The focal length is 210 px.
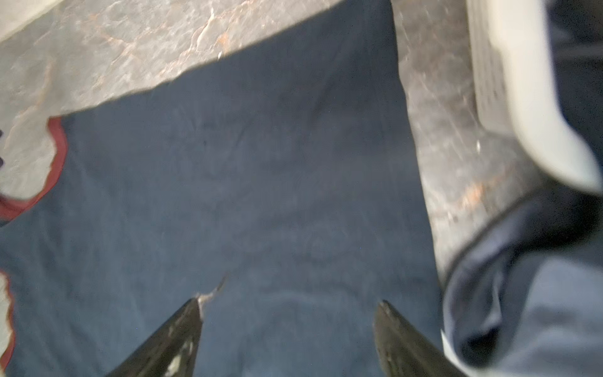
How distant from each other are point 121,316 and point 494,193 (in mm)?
453

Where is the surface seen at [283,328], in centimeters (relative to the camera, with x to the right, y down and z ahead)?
(-0.9, 14.2, 22.8)

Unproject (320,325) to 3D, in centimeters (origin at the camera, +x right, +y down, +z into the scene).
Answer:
(3.0, 13.2, 21.6)

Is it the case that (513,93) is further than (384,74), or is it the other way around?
(384,74)

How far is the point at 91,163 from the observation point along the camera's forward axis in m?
0.292

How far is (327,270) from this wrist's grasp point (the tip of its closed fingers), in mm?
126

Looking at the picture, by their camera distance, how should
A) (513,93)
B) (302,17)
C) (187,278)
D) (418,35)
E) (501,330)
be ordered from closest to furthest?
(513,93) < (501,330) < (418,35) < (302,17) < (187,278)

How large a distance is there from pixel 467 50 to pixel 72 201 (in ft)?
1.630

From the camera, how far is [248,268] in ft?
0.774

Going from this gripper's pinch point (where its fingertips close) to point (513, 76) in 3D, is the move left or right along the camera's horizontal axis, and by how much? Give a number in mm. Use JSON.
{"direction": "right", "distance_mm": 91}

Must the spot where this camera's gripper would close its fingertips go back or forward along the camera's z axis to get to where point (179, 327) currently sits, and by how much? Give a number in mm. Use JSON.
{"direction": "back", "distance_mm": 18}

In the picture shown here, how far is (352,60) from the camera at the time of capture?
0.640 feet

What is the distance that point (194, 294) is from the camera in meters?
0.258

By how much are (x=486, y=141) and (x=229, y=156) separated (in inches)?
9.30

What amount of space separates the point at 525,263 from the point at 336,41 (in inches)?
8.99

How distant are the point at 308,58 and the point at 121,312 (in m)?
0.388

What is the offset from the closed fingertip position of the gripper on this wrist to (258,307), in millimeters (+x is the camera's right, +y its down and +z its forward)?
(-36, 74, 140)

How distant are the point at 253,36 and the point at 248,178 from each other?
0.138m

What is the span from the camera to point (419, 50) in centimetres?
18.0

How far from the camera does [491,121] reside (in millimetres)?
145

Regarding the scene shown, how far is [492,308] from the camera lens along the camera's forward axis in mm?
153

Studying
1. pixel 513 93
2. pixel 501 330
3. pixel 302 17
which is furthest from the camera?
pixel 302 17

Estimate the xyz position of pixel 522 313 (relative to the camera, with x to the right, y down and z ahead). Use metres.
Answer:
(0.175, 0.089, 0.160)

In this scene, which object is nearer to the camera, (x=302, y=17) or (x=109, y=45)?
(x=302, y=17)

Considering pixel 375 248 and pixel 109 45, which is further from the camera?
pixel 109 45

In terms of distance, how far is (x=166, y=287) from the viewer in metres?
0.270

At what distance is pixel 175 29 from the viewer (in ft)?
0.801
